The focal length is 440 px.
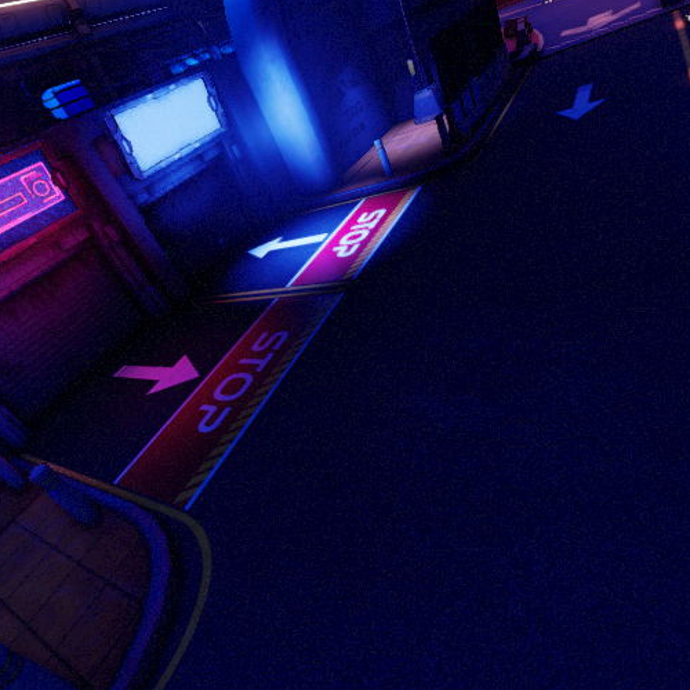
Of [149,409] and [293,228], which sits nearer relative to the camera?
[149,409]

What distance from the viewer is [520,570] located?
3692 mm

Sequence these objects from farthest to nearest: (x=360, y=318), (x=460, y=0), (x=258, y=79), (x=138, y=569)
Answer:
(x=460, y=0), (x=258, y=79), (x=360, y=318), (x=138, y=569)

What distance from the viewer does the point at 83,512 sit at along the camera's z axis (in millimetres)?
5630

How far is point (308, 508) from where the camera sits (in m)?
4.93

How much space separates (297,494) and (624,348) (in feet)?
13.0

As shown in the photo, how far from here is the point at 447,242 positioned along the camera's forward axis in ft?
27.7

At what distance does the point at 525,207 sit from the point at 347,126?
902 centimetres

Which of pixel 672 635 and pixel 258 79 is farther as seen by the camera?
pixel 258 79

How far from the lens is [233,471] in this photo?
5.84 m

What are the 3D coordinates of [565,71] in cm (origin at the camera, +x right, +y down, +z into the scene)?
(742, -930, 1468)

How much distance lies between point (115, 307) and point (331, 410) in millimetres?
7645

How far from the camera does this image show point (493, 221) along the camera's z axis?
838 centimetres

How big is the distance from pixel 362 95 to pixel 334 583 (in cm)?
1632

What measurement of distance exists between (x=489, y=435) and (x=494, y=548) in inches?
46.8

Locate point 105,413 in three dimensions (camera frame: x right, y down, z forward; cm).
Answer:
(-467, 130, 850)

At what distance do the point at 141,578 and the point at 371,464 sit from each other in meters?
2.75

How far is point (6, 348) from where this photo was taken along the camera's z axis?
29.4 feet

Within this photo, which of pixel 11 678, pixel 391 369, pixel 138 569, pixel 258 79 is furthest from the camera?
pixel 258 79

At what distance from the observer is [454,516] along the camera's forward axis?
13.9ft

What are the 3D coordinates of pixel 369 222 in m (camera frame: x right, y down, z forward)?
(0.58, -3.08, 10.87)

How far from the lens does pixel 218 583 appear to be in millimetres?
4651
